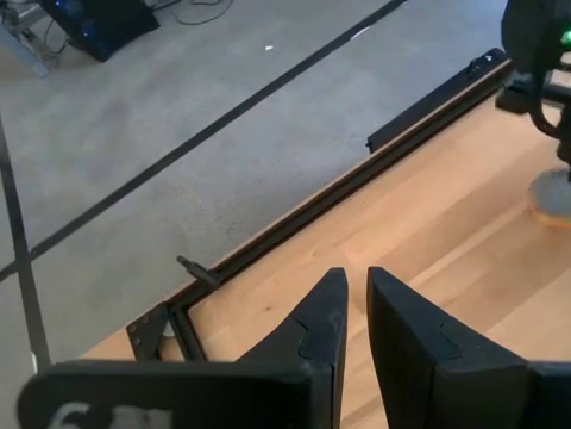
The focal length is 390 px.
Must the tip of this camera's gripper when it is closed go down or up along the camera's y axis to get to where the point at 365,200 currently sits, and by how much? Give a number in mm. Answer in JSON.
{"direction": "up", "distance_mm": 39}

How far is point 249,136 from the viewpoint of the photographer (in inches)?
74.27

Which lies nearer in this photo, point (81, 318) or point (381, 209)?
point (381, 209)

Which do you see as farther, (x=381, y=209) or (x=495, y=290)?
(x=381, y=209)

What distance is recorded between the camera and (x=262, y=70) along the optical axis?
2.09m

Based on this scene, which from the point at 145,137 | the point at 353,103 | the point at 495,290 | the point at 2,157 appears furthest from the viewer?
the point at 2,157

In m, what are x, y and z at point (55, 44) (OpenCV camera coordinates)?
(-1.666, -1.233, 2.931)

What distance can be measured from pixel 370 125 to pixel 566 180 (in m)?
1.33

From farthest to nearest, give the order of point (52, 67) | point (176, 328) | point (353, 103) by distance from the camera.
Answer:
point (52, 67) > point (353, 103) > point (176, 328)

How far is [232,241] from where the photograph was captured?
5.286 ft

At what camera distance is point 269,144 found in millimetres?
1818

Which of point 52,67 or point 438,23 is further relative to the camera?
point 52,67

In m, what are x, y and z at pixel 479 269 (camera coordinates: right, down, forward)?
(0.230, 0.065, 0.435)

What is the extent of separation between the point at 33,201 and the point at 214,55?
1.27 metres

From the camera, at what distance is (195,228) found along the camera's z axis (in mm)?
1711

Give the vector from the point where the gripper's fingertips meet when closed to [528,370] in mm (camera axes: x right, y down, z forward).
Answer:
(4, -5, -74)

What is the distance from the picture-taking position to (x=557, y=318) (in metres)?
0.39

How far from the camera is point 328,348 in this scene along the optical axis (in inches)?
2.43

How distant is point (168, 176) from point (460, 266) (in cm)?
168.5

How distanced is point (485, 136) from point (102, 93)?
97.07 inches

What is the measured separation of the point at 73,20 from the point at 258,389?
2.92m

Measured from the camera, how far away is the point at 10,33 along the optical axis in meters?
2.55

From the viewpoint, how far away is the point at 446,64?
67.95 inches

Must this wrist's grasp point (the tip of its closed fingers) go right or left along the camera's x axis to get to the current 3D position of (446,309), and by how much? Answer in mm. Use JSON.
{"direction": "right", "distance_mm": 167}

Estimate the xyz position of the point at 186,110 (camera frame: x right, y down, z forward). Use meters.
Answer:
(-0.530, -0.561, 2.128)

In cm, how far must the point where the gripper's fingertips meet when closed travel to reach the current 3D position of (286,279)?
40.9

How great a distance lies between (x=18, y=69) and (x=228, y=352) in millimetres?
3268
